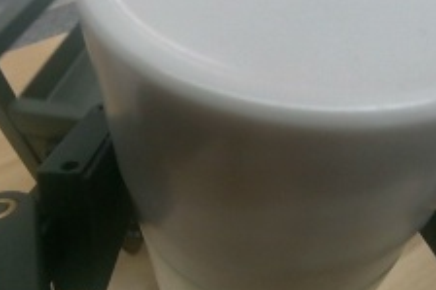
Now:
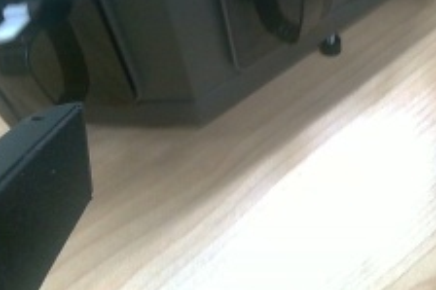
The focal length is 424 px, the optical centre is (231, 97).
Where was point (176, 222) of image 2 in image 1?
out of view
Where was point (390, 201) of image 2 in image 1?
out of view
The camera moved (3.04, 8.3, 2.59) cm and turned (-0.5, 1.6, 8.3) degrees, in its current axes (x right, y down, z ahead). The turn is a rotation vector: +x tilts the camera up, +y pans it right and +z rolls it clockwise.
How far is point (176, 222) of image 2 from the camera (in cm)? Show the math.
Same point in image 1: out of view, so can't triangulate
Depth ~ 22.0 cm
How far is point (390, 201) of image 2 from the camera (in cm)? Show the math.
Same point in image 1: out of view, so can't triangulate
Depth ~ 21.5 cm
